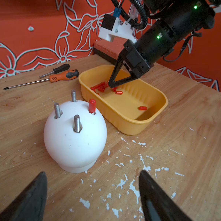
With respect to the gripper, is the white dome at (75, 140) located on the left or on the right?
left
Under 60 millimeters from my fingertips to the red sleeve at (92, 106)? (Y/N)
N
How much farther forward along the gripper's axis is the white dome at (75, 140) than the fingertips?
81 millimeters
